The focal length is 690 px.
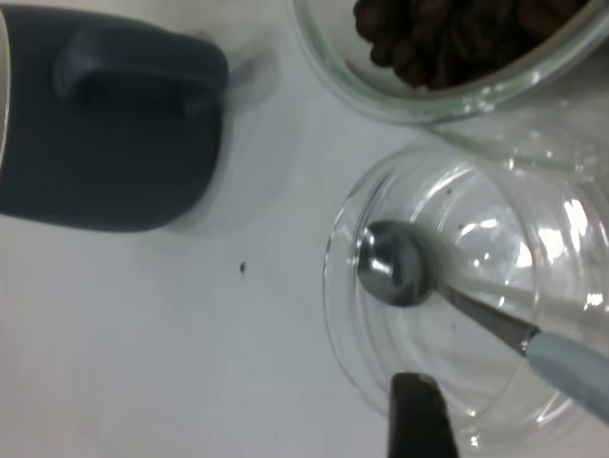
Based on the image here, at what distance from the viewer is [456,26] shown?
0.381 ft

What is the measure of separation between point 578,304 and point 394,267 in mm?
54

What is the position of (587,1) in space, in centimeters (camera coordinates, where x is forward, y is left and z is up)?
(9.9, -4.0, 3.2)

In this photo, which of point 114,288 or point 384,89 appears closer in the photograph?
point 384,89

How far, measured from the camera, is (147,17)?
0.353 m

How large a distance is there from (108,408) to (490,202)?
0.262 meters

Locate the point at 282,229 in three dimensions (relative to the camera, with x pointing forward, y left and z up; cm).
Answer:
(26.2, 0.8, 0.0)

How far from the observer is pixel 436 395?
114mm

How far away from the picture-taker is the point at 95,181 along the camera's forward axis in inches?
10.43

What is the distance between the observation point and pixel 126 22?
27.4cm

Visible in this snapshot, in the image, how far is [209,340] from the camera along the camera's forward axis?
11.74 inches

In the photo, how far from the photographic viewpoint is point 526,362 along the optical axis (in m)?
0.180

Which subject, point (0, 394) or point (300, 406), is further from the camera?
point (0, 394)

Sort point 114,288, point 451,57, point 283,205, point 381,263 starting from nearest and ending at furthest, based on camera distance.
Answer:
point 451,57
point 381,263
point 283,205
point 114,288

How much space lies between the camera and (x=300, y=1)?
256 millimetres

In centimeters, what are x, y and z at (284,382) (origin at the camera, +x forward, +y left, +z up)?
(25.7, 0.7, -5.7)

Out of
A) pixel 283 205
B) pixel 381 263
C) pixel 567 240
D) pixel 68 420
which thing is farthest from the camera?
pixel 68 420

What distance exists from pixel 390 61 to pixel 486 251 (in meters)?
0.082

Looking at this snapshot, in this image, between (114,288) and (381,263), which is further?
(114,288)

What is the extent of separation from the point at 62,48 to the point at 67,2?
0.217m

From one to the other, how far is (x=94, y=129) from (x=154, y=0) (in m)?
0.122

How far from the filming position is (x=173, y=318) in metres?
0.323

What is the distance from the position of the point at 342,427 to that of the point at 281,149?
0.104m
